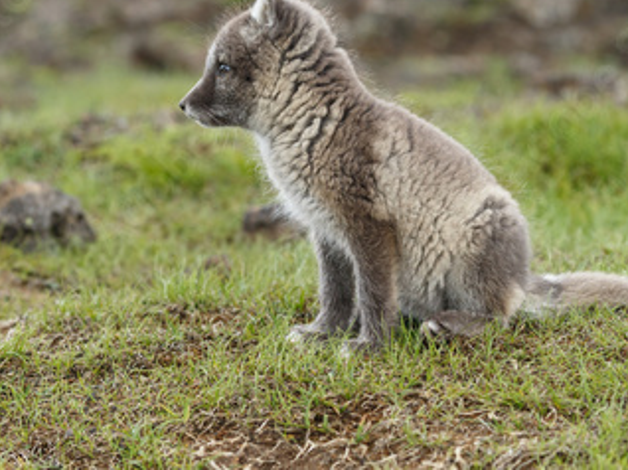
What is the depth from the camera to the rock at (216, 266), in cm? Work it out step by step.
Edge pixels: (203, 266), (231, 266)
Physical size parallel to the image plane ≈ 22.6 cm
Size in the image = 231 - 203 = 28 px
Focal length ≈ 910 px
Distance = focal length × physical size / size in the image = 910 × 22.6 / 28 = 734.5 cm
